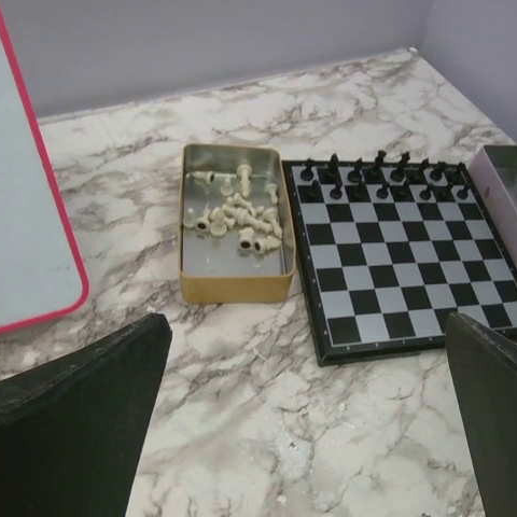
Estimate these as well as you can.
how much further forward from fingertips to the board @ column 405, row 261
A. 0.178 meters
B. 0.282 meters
B. 0.282 meters

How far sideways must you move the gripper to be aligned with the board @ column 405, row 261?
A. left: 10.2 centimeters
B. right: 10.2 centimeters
B. right: 10.2 centimeters

